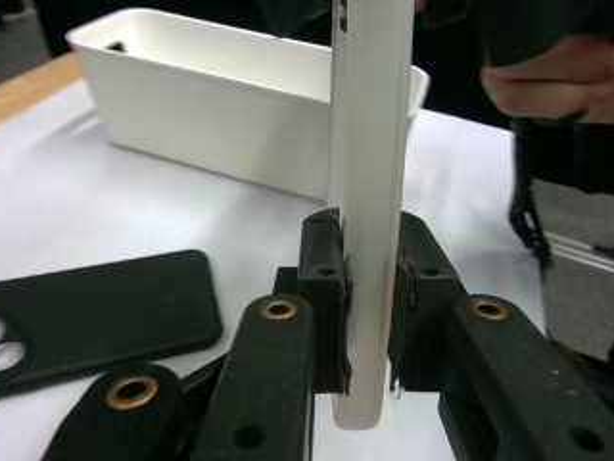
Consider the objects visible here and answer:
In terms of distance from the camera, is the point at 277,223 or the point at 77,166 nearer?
the point at 277,223

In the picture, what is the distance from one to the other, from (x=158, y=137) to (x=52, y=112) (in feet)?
0.483

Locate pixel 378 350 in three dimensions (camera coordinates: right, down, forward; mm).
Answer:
(14, 23, 79)

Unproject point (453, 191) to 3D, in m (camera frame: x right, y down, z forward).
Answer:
(0.137, -0.037, 0.385)

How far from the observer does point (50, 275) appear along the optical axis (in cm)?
26.7

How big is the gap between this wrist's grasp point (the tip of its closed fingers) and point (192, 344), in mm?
163

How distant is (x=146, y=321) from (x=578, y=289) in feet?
4.223

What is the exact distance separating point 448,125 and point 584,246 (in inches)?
44.46

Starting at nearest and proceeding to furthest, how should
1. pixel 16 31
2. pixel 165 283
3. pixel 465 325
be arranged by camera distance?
pixel 465 325 → pixel 165 283 → pixel 16 31

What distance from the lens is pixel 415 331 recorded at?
75 mm

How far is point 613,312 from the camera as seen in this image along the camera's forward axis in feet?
3.694

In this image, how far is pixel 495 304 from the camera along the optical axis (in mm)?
71

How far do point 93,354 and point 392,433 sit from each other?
16.9 cm

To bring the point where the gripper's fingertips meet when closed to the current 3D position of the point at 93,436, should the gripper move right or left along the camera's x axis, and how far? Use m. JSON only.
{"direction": "left", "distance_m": 0.038}

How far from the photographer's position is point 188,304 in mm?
259

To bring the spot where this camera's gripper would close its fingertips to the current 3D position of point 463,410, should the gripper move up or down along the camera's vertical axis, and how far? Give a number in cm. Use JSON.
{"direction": "down", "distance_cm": 2.2}

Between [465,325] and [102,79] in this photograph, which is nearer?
[465,325]

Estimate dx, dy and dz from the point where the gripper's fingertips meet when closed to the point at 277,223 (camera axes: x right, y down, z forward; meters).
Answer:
(-0.037, -0.013, 0.220)

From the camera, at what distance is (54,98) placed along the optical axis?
0.445 m

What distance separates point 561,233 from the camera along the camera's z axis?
1354 mm

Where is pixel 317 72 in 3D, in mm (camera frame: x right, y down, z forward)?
(10, -140, 368)

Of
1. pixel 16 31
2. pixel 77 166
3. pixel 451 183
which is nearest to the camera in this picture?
pixel 77 166

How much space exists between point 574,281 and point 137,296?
4.267 feet

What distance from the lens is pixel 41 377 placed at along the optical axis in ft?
0.726

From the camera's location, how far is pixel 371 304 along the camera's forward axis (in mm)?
78

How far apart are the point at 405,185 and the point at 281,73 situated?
15.3 centimetres
